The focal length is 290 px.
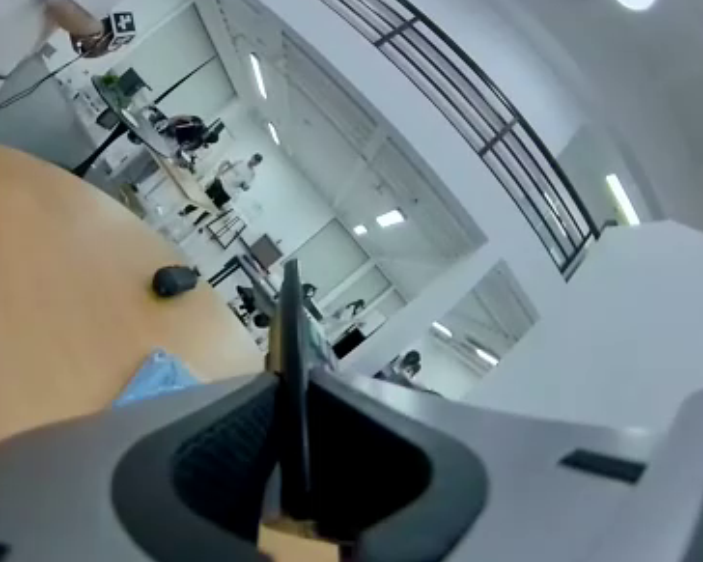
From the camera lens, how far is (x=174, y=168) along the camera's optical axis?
107.32 inches

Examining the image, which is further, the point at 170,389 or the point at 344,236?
the point at 344,236

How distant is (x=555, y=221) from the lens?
2.862 m

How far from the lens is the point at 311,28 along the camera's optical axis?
2076 millimetres

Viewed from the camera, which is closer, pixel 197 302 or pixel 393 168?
pixel 197 302

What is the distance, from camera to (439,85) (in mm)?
2508

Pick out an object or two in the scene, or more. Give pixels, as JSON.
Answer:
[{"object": "calculator", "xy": [290, 373]}]

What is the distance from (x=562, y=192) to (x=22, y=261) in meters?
3.888

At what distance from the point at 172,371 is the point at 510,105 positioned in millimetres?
3510

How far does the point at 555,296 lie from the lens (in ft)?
8.872

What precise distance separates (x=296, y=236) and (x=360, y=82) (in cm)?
342.6

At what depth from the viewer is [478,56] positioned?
8.596 feet

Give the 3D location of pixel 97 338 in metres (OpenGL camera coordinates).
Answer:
(-0.357, -0.101, -0.326)

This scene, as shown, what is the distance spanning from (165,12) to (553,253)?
238.37 inches

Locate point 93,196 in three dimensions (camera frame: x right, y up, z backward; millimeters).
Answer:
(-607, 183, -503)

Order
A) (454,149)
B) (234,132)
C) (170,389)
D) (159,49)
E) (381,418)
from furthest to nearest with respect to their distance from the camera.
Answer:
1. (234,132)
2. (159,49)
3. (454,149)
4. (170,389)
5. (381,418)

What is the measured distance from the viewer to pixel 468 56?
246.5cm

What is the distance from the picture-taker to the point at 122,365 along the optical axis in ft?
1.134
